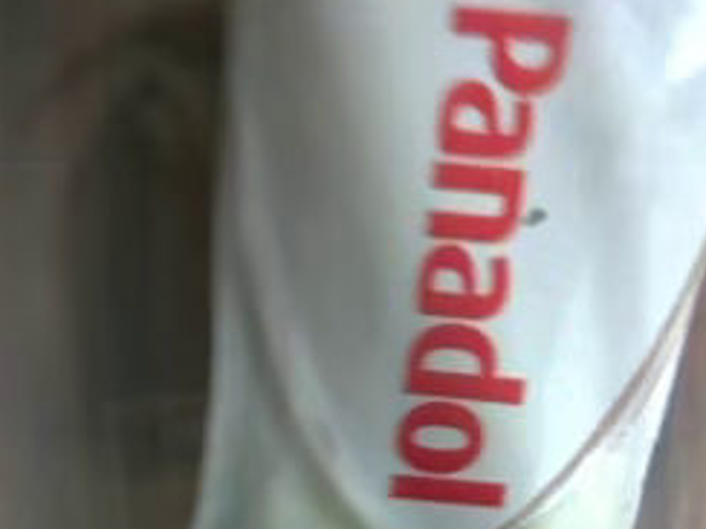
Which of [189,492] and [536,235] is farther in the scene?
[189,492]

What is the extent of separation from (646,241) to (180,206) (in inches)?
2.48

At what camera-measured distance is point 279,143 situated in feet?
0.294

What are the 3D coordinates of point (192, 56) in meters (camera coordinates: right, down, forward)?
(-0.022, -0.027, 0.127)

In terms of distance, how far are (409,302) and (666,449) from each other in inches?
2.73

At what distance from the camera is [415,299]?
9.1 centimetres

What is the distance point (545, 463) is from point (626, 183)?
2.8cm

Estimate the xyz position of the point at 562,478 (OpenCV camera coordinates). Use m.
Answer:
(0.020, 0.021, 0.096)

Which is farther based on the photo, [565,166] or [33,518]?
[33,518]

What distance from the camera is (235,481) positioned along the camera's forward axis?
0.094 meters

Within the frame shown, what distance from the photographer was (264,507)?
3.67 inches

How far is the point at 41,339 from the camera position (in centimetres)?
13.4

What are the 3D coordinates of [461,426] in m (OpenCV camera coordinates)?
(0.010, 0.016, 0.093)

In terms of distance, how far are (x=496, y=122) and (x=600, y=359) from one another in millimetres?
25

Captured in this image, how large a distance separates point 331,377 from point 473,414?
1.4cm

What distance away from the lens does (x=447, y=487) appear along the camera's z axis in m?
0.093

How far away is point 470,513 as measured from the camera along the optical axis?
94mm

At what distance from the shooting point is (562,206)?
0.092 m

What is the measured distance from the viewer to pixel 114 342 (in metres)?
0.135
